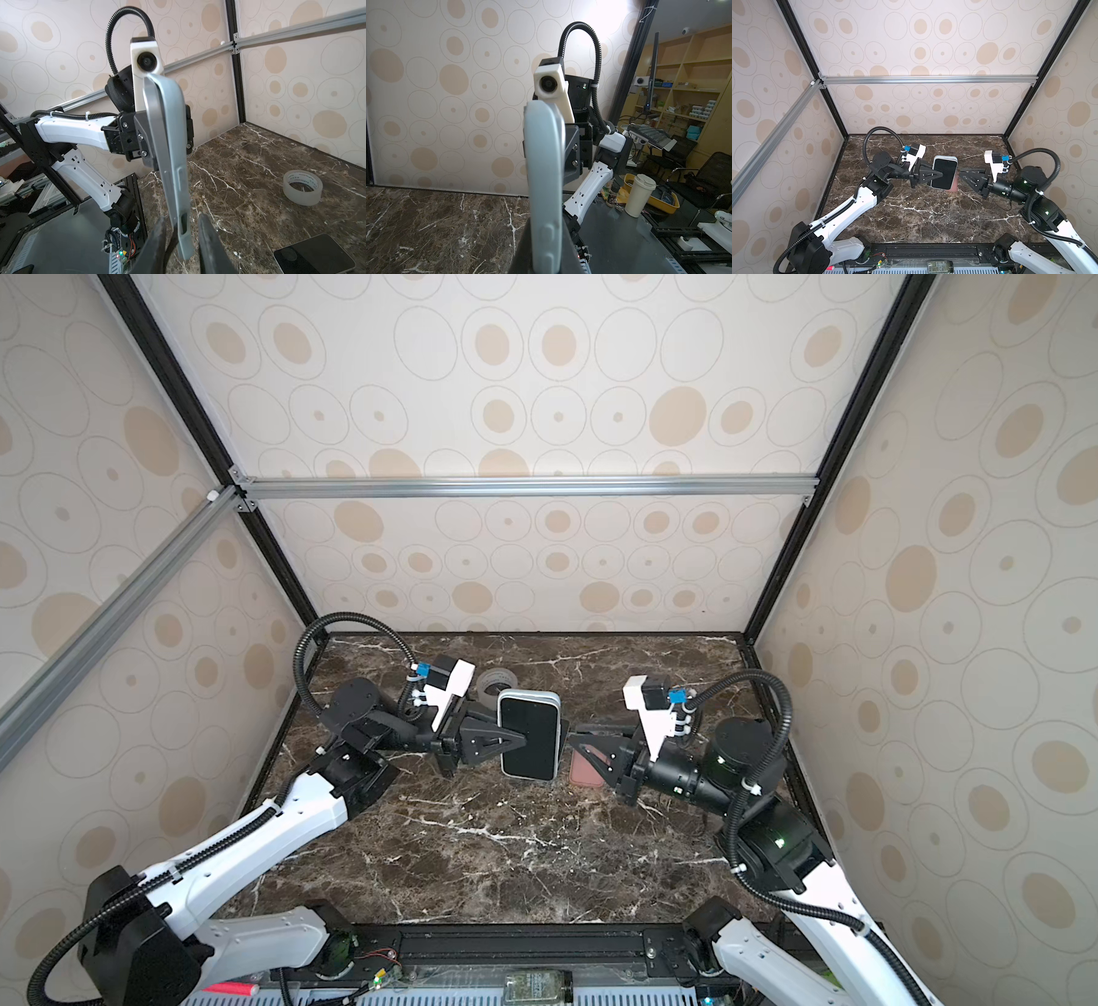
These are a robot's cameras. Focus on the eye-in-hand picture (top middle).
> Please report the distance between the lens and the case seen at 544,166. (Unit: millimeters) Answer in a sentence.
In this image, the depth of the case seen at 544,166 is roughly 54mm.
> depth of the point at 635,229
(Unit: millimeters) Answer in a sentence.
Relative to the camera, the point at 635,229 sits at a depth of 692mm.
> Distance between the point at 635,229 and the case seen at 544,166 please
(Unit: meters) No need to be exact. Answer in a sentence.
Between the point at 635,229 and the case seen at 544,166, the distance is 0.83m.
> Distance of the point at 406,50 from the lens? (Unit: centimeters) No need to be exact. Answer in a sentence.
The distance between the lens and the point at 406,50 is 53cm.
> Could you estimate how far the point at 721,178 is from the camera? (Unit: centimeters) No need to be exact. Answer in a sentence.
The point at 721,178 appears at a camera distance of 202cm.
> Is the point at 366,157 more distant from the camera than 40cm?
Yes.
